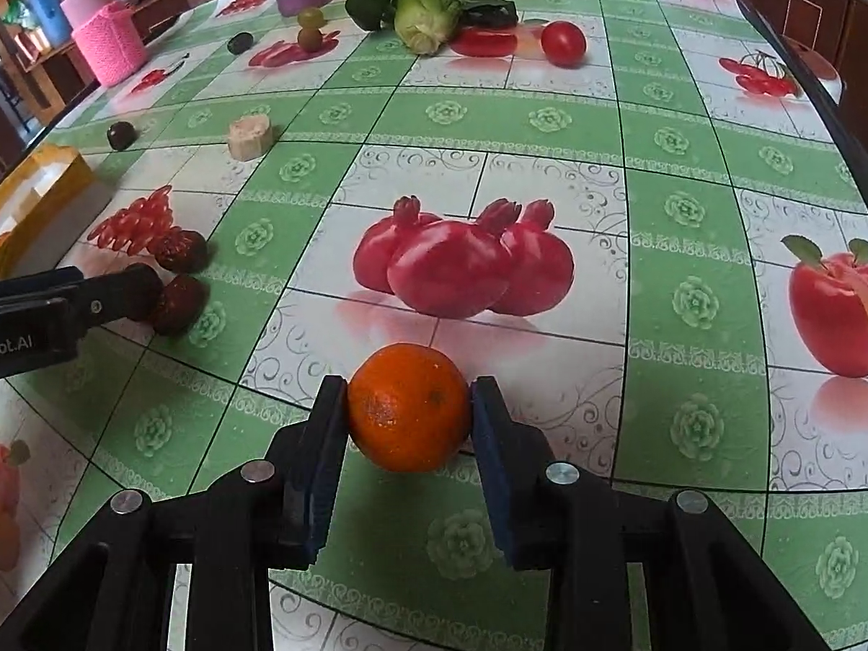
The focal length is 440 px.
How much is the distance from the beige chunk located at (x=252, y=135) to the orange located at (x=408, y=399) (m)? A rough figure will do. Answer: Close to 0.19 m.
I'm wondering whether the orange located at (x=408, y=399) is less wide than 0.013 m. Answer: nope
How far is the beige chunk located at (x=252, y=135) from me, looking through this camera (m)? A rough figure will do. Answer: It's 0.24 m away.
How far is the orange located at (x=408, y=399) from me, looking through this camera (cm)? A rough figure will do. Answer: About 10 cm.
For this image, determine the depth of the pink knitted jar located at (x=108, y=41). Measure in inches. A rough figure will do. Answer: About 16 in from the camera.
